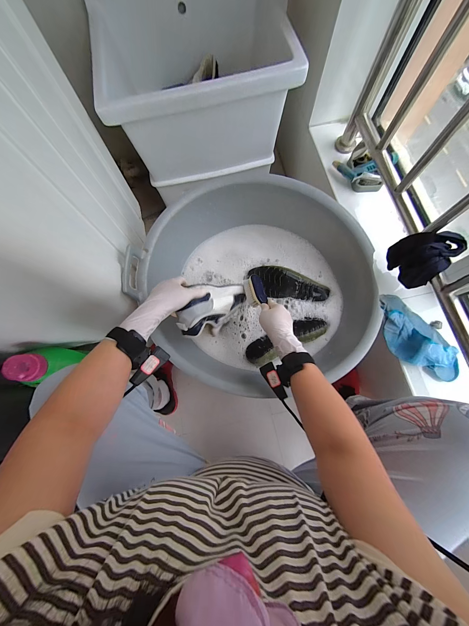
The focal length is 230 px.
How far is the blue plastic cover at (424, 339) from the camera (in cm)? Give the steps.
Opposite edges: (380, 307), (459, 372)
Real size ≈ 23.8 cm
Size in pixels = √((459 − 380)² + (372 − 307)²) = 102 px
Distance from the camera = focal length × real size ÷ size in pixels = 230 × 23.8 ÷ 102 = 53.7 cm
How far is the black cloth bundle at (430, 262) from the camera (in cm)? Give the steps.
Opposite edges: (399, 281), (461, 234)
Real size ≈ 17.4 cm
Size in pixels = √((461 − 399)² + (281 − 234)²) = 78 px
Distance from the camera = focal length × real size ÷ size in pixels = 230 × 17.4 ÷ 78 = 51.3 cm
